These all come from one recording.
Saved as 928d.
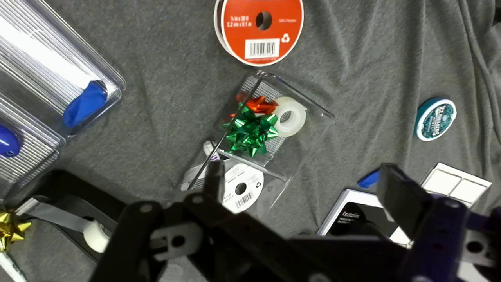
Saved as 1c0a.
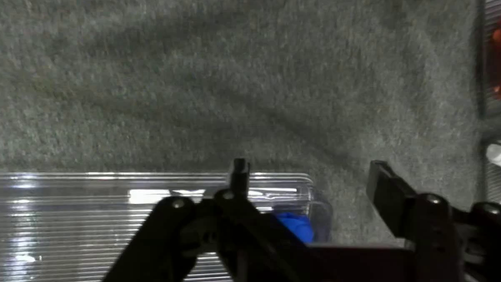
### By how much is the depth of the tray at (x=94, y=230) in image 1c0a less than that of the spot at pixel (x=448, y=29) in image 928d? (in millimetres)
229 mm

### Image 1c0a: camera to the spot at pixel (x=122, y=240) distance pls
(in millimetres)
187 mm

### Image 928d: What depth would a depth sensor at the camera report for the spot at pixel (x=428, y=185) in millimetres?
591 mm

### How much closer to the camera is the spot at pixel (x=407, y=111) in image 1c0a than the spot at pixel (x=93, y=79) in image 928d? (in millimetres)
123 mm

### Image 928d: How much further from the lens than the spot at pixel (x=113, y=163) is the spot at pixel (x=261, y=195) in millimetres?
86 mm

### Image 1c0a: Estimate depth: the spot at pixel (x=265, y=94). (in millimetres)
171 mm

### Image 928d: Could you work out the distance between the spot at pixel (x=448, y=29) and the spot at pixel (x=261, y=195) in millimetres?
364 mm

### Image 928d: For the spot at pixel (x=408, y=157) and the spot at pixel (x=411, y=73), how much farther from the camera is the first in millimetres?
95 mm

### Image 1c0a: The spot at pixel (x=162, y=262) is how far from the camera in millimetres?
85 mm

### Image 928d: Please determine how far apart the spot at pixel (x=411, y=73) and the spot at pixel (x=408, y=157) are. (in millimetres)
169 mm

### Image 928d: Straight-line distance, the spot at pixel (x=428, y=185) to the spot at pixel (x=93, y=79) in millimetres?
626 mm

